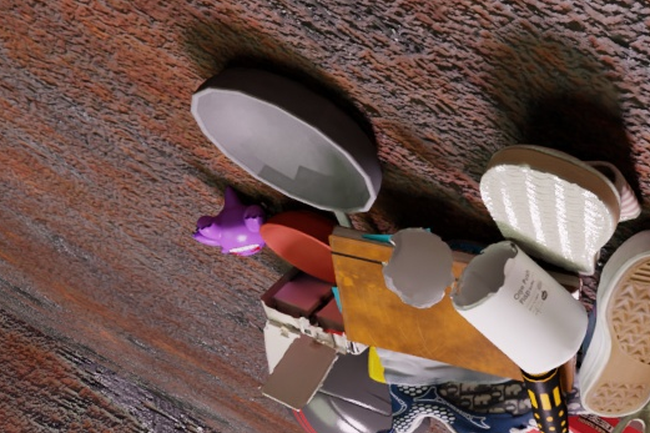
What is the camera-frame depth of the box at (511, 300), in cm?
96.4
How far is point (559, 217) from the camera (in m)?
0.85
